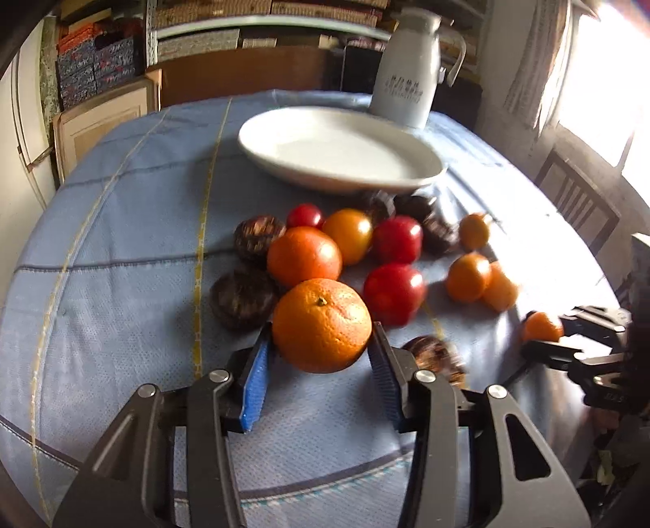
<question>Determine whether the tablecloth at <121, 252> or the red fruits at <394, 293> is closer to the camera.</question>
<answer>the red fruits</answer>
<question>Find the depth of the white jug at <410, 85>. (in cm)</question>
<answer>approx. 39.6 cm</answer>
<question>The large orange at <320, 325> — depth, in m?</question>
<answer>approx. 0.100 m</answer>
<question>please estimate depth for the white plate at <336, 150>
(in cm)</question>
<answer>approx. 30.7 cm</answer>
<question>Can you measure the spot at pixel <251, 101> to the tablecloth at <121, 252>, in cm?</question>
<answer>approx. 48.8 cm</answer>
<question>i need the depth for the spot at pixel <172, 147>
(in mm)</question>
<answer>approx. 298 mm</answer>
